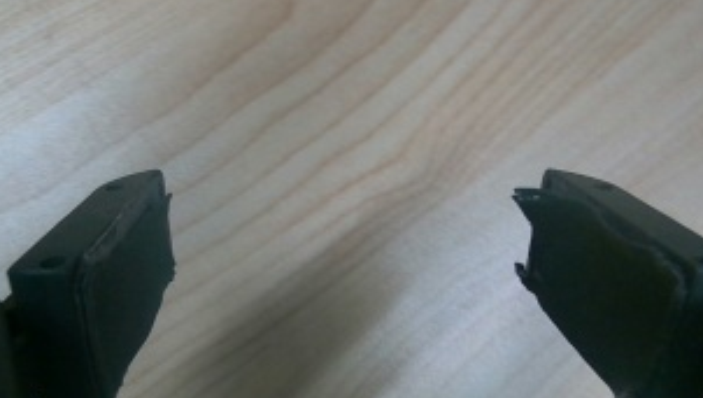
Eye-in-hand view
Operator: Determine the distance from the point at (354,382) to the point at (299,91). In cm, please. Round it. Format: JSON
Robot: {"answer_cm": 8}
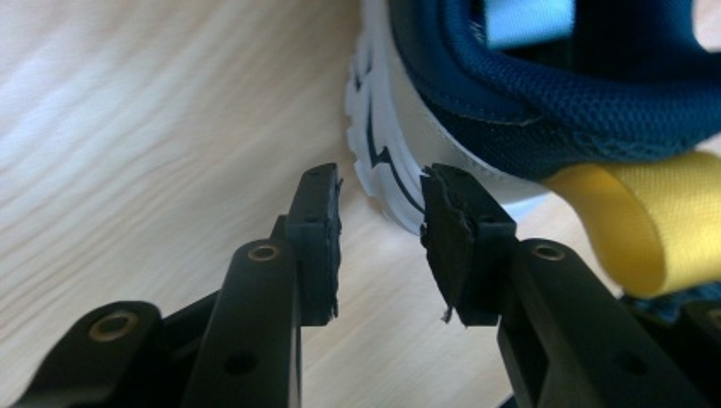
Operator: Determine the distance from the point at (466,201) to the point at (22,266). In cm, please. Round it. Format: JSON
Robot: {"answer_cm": 16}
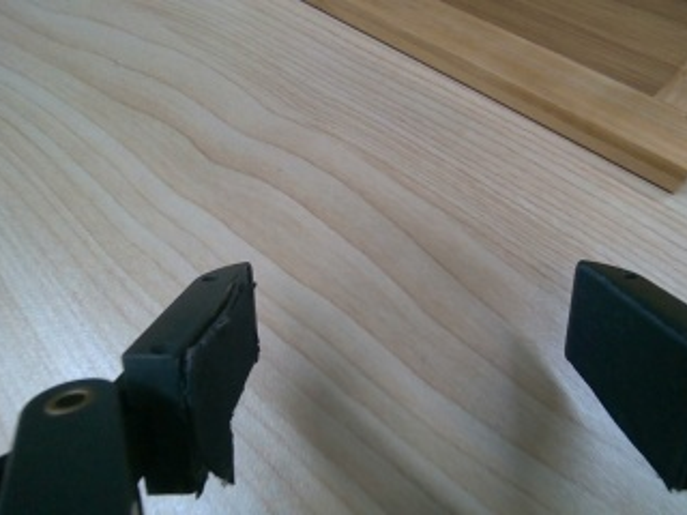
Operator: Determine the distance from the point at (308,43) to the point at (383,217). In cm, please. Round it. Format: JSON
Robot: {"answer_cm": 9}
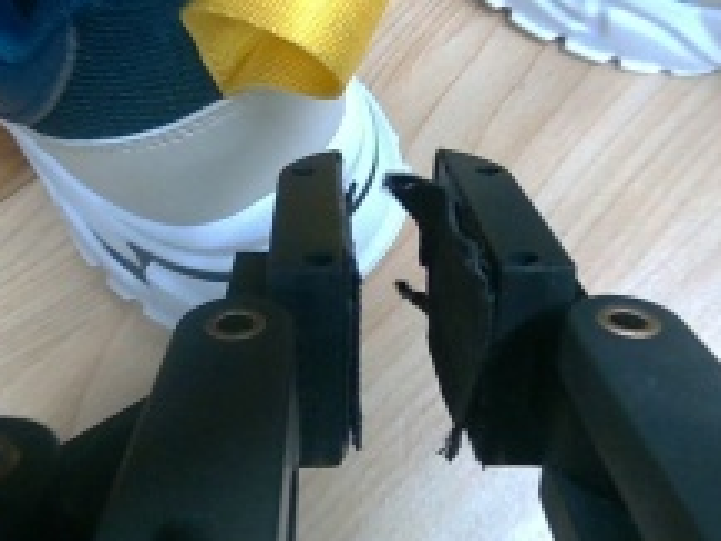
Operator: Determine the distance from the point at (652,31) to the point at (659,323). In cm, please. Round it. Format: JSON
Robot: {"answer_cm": 16}
